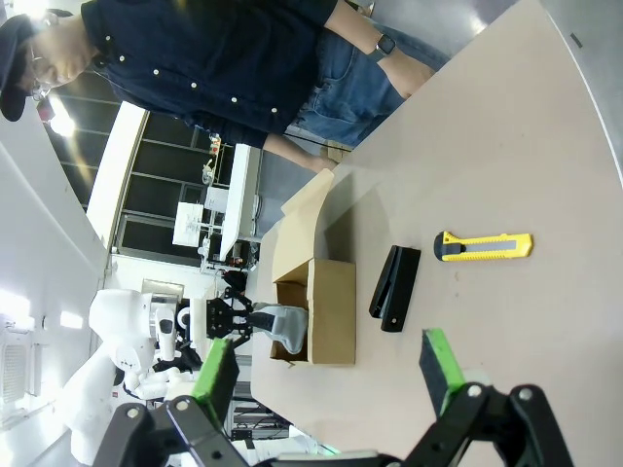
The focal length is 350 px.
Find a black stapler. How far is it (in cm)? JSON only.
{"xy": [394, 287], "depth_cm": 46.7}
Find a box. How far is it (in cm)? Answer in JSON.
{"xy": [314, 284], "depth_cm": 59.3}
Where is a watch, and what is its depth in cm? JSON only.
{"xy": [385, 44], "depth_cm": 64.7}
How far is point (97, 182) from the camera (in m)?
5.531
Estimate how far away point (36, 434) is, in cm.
231.9
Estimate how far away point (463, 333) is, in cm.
37.3
